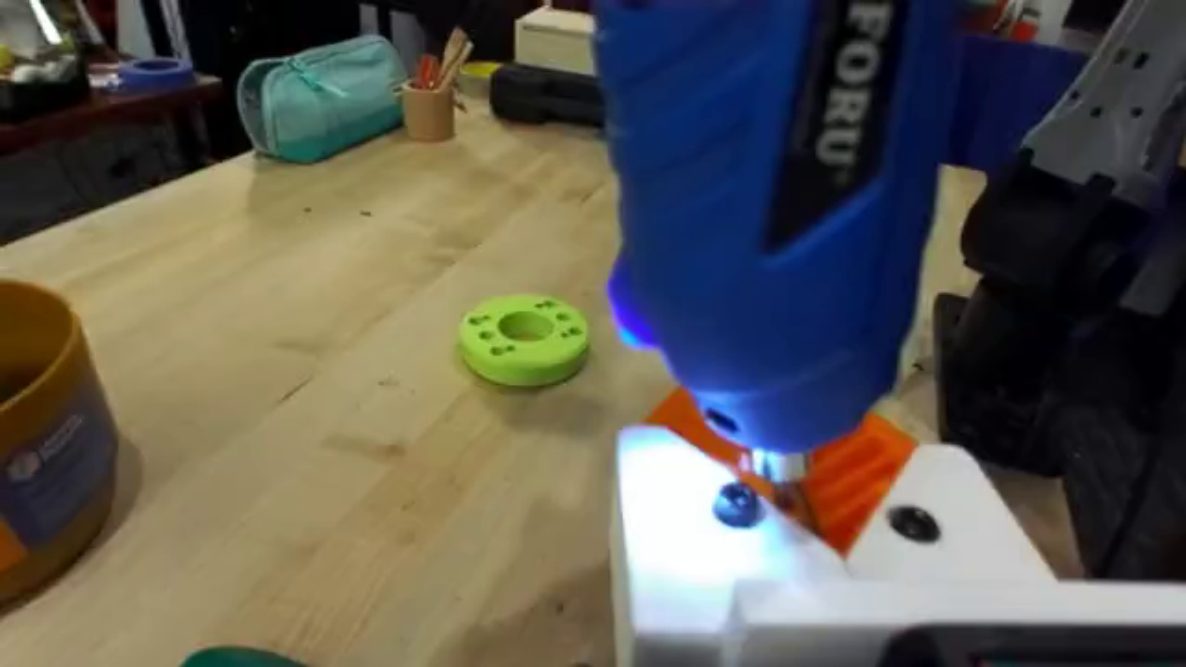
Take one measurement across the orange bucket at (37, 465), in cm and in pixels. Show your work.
Physical size ≈ 12.5 cm
Edge pixels: (60, 297), (60, 573)
Apparent size = 573 − 297 = 276 px
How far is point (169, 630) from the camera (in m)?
0.288
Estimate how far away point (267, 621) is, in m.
0.294
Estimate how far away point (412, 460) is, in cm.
37.9
